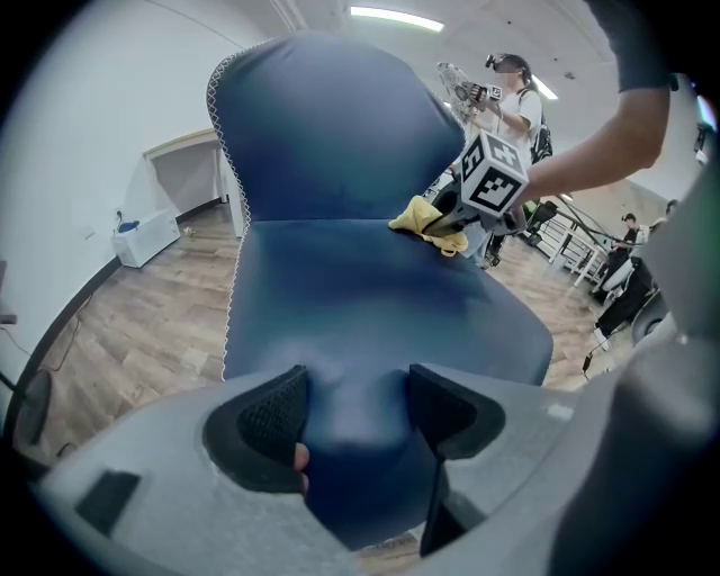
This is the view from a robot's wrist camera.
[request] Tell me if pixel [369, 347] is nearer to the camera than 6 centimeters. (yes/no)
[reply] no
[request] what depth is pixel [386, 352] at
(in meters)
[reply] 0.12 meters, roughly.
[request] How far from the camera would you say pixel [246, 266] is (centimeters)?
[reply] Looks like 17 centimeters.
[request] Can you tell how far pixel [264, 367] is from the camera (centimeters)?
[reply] Approximately 10 centimeters.
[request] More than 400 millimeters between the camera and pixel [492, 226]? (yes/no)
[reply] no
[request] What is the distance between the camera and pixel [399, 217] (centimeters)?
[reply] That's 31 centimeters.
